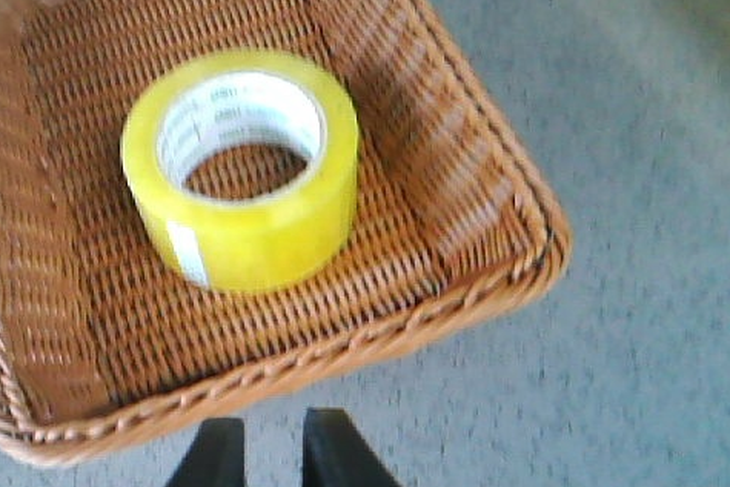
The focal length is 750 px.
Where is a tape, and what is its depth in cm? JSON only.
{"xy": [223, 100], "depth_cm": 37.7}
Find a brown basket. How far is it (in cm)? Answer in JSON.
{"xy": [100, 354], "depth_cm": 35.0}
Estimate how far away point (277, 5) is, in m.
0.460
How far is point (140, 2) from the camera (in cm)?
46.9
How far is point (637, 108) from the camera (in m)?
0.425
